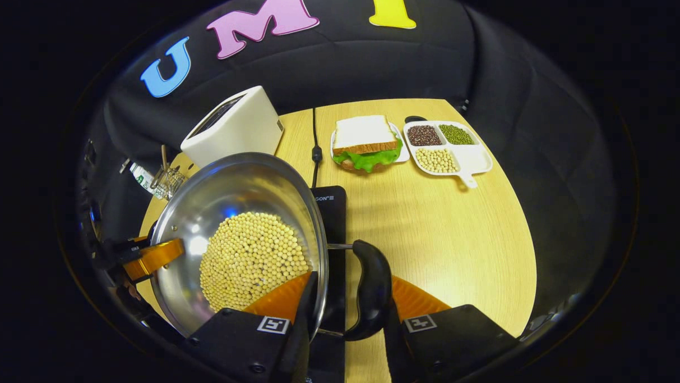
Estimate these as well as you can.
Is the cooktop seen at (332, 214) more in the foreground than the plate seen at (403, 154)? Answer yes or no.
yes

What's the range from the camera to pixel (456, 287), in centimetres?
The camera is 15.6 cm from pixel (456, 287).

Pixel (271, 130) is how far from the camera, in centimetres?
Somewhere near 36.7 cm.

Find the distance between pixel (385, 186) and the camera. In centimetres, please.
Estimated at 27.0 cm.

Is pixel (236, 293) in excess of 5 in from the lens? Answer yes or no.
yes

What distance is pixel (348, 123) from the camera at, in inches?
I'd estimate 12.7 in.

